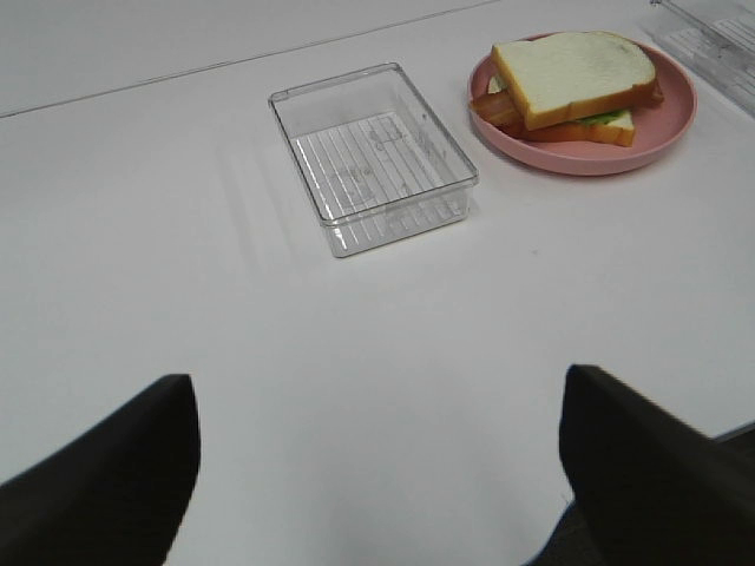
**Question:** Is the bread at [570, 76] more than 50 millimetres in width?
**Answer:** yes

**Question:** Along the camera's axes, how far is it from the plate at [662, 124] to the bread at [570, 76] in each of left/right, up/down and forward/back? Use millimetres. Positive means right and down and forward.
**Answer:** -91, -40, -17

